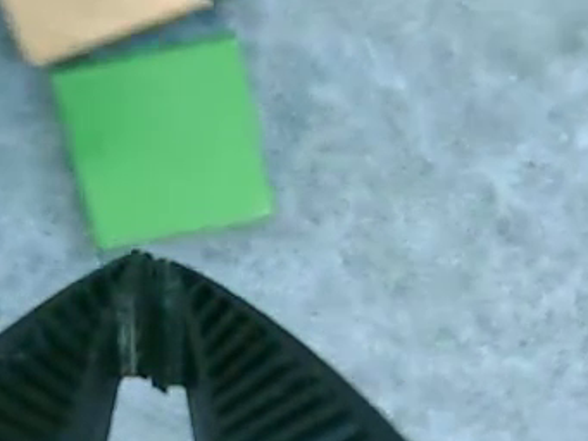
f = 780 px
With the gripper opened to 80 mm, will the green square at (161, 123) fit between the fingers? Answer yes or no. yes
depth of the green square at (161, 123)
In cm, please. 14 cm
